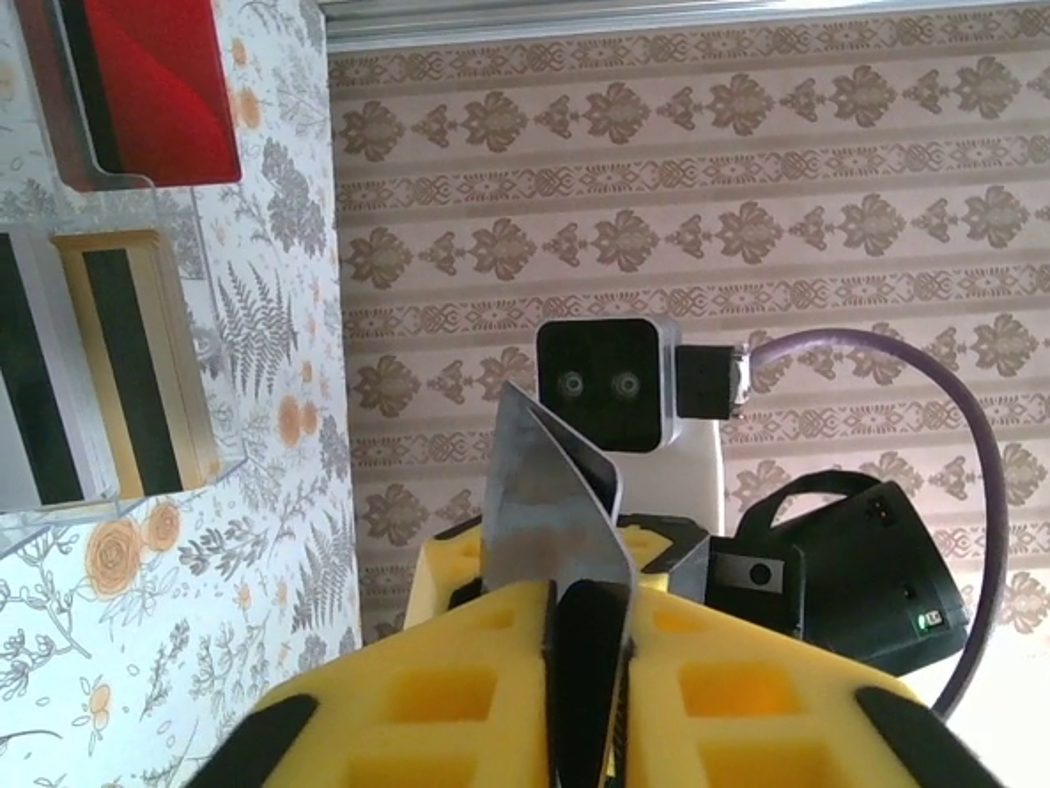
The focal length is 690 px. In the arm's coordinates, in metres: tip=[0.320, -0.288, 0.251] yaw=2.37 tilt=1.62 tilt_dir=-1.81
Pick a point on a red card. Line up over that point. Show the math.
Red card: at (142, 45)
Spot straight below the gripper: left of the picture
Offset right in the picture: about -0.167 m, after correcting for the viewing angle (in raw pixels, the point is right of the landing spot)
Offset up in the picture: about 0.121 m
Picture right, in the arm's axes = (cos(yaw), sin(yaw)) = (cos(2.37), sin(2.37)) = (-0.717, 0.697)
Picture up, in the arm's axes = (-sin(yaw), cos(yaw)) = (-0.697, -0.717)
Move = offset right * picture right + offset up * picture up = -0.167 * (-0.717, 0.697) + 0.121 * (-0.697, -0.717) = (0.035, -0.203) m
Goal = tip + move = (0.320, -0.288) + (0.035, -0.203) = (0.355, -0.491) m
Length of the move = sqrt(0.035^2 + (-0.203)^2) = 0.206 m
Lined up before moving (within 0.02 m)? 0.206 >= 0.02, so no
